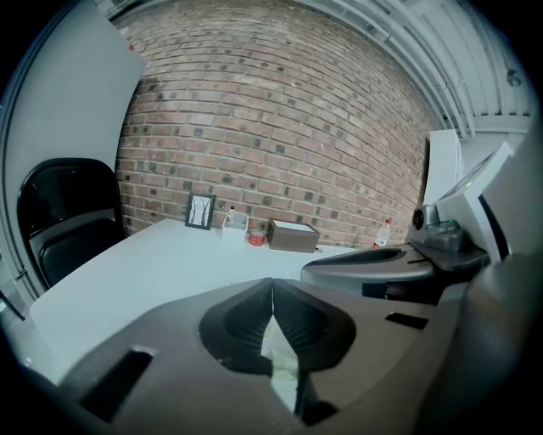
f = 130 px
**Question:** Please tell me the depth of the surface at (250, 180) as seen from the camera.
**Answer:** 53.1 centimetres

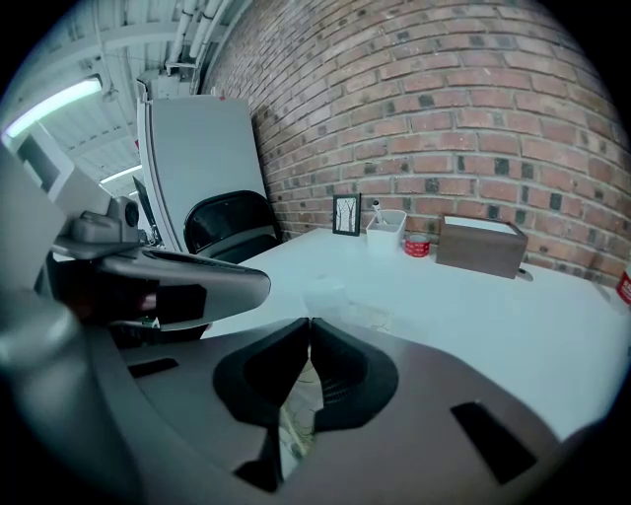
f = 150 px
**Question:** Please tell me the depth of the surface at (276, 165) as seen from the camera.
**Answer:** 71.9 centimetres

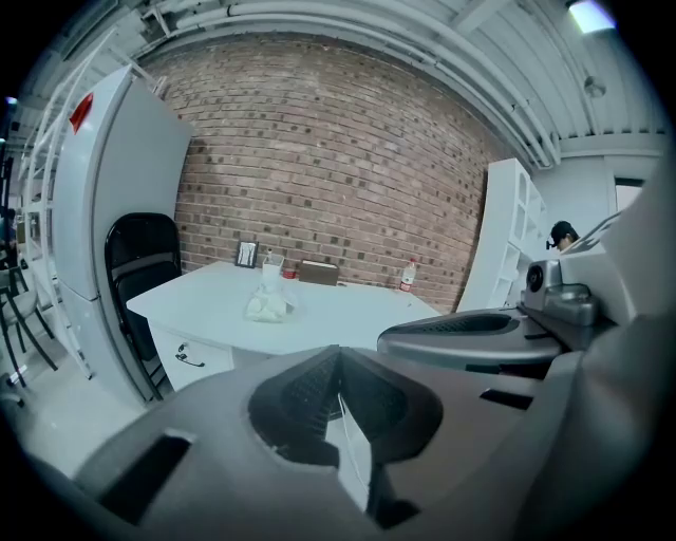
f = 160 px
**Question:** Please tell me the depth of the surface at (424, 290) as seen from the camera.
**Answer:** 109.5 centimetres

